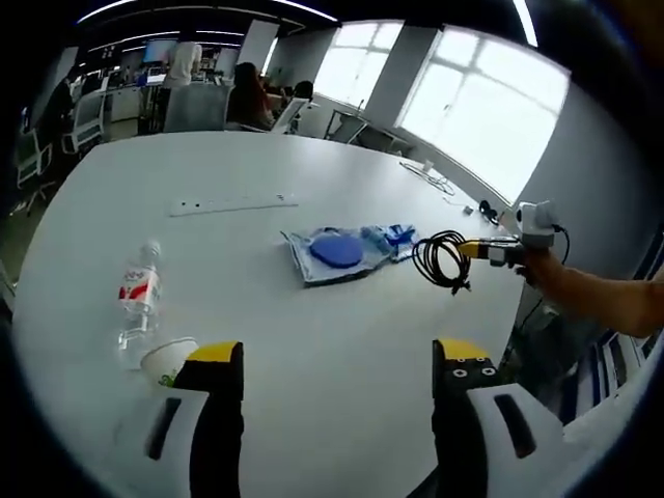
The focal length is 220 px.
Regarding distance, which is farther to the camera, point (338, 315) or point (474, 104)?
point (474, 104)

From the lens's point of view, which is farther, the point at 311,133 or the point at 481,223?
the point at 311,133

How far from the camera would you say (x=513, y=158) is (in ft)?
4.99

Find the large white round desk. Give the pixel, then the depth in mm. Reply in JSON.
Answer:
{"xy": [259, 342], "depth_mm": 244}

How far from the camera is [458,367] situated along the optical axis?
0.250 ft

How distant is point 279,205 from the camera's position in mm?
481

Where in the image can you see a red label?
(138, 287)

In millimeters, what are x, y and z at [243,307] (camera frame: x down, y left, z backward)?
(82, 130, -273)

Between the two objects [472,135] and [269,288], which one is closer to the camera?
[269,288]

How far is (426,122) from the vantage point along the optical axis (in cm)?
220.7

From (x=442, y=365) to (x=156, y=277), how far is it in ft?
1.00

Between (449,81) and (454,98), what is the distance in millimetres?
256

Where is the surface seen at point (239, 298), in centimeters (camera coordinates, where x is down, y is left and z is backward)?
(7.1, 13.9, -28.0)

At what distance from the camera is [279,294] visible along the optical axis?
31.2 centimetres

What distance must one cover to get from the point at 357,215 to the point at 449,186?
129.1 cm

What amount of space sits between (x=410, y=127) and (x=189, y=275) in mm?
2895

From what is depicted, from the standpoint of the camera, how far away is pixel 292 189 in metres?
0.56

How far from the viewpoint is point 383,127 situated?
2644 mm

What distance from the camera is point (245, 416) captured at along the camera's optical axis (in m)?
0.17
